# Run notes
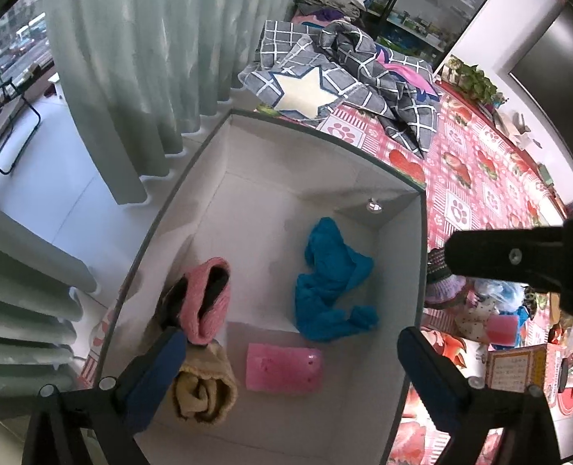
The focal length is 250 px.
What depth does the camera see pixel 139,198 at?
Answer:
810mm
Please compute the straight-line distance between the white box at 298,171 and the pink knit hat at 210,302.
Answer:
159mm
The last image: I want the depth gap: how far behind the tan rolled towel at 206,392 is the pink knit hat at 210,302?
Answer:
36mm
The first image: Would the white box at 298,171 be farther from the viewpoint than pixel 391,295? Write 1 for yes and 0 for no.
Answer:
1
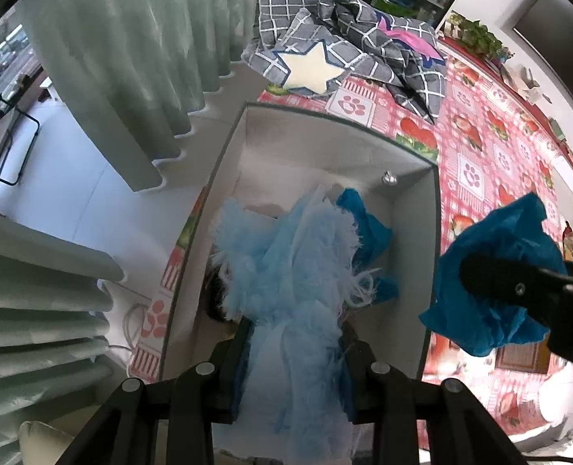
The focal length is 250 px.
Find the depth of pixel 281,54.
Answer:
323mm
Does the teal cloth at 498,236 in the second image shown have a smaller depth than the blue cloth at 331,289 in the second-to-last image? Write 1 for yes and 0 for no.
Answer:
1
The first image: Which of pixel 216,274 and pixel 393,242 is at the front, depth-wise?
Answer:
pixel 216,274
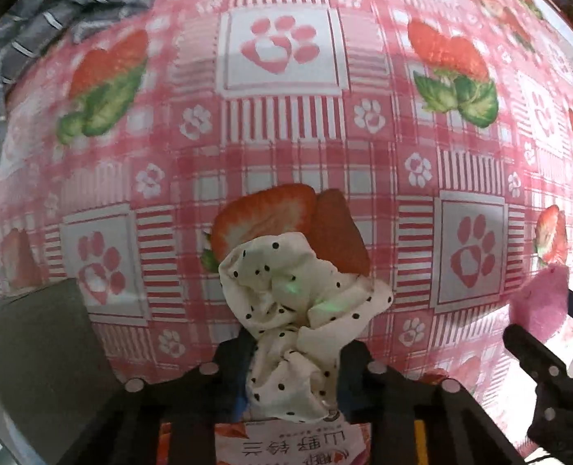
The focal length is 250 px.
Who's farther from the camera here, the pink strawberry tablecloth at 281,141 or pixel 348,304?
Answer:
the pink strawberry tablecloth at 281,141
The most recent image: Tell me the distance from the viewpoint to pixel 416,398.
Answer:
59mm
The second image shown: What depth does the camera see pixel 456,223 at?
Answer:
321mm
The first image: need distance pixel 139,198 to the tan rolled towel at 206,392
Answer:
859mm
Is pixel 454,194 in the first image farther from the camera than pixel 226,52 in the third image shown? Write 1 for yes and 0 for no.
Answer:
1
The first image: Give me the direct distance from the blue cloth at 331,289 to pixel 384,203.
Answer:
112mm
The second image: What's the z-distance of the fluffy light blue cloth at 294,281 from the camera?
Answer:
104mm
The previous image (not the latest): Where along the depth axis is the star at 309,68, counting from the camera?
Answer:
337mm
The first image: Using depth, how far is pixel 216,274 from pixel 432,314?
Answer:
270mm
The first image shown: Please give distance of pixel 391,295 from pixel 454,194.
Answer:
299mm
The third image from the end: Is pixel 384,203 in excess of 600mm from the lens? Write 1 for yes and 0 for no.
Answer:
0
